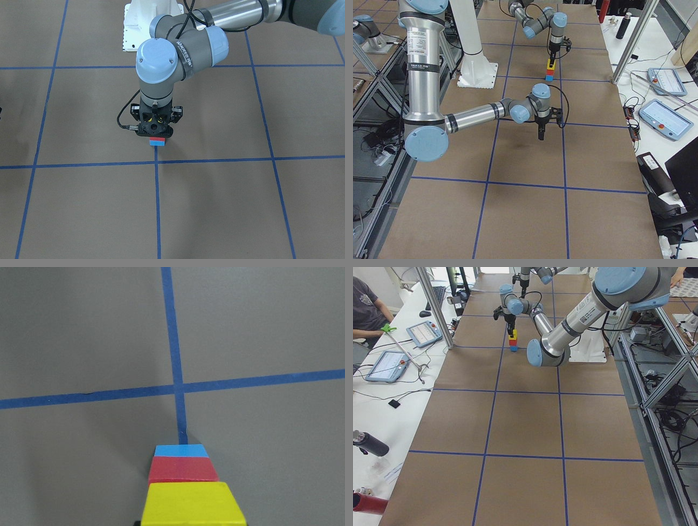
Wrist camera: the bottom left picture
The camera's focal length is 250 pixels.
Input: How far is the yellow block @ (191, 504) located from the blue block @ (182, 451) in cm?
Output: about 10.0 centimetres
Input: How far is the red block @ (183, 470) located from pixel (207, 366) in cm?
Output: about 11.5 centimetres
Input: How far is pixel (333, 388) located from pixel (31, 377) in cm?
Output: about 32.2 centimetres
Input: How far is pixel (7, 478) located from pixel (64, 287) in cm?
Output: about 21.3 centimetres
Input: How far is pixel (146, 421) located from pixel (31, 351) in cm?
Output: about 14.0 centimetres
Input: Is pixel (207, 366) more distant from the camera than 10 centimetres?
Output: yes
